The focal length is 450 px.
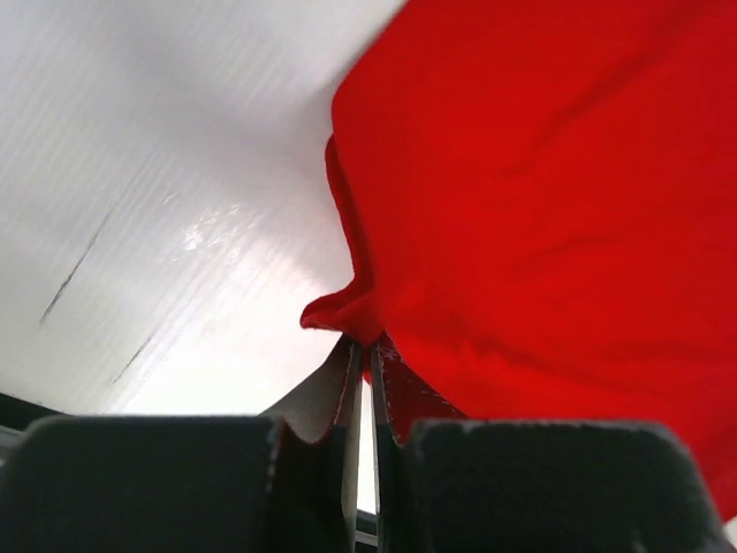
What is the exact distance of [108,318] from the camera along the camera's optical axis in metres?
0.200

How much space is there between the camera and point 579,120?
20.8 cm

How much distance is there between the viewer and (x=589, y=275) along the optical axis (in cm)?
25.5

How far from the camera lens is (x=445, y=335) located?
0.251 meters

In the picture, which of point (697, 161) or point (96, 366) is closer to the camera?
point (96, 366)

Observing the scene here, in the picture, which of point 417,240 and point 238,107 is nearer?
point 238,107

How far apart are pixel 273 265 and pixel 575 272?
0.540 feet

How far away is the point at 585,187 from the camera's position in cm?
22.8

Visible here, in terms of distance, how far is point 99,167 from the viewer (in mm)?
171

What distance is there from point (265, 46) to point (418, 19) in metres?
0.060

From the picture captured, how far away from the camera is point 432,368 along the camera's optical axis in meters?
0.260

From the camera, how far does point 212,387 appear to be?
0.231 meters

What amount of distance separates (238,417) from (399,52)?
0.578 feet

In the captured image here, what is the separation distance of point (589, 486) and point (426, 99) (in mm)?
183

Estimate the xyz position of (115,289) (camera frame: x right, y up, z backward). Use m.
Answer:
(-0.111, -0.003, -0.195)

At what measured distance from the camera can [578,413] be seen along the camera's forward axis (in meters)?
0.309

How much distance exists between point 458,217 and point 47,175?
0.173m

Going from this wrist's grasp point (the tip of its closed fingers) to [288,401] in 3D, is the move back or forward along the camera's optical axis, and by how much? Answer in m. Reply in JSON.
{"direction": "back", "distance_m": 0.064}

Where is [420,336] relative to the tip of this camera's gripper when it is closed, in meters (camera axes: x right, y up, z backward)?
(0.029, -0.012, -0.098)

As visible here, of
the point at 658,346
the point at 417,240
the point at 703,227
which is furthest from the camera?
the point at 658,346

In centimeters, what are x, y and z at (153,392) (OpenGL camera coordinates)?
(-10.9, -5.4, -22.4)

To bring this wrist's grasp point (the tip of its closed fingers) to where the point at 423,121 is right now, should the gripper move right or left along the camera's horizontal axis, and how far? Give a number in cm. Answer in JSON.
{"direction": "right", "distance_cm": 2.4}

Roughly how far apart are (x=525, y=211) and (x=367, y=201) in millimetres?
83

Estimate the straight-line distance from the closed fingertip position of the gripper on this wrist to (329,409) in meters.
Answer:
0.069

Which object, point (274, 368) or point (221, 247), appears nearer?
point (221, 247)

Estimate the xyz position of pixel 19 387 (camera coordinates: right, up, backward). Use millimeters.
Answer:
(-161, -48, -205)

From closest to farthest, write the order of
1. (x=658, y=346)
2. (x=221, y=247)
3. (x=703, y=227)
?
(x=221, y=247) → (x=703, y=227) → (x=658, y=346)
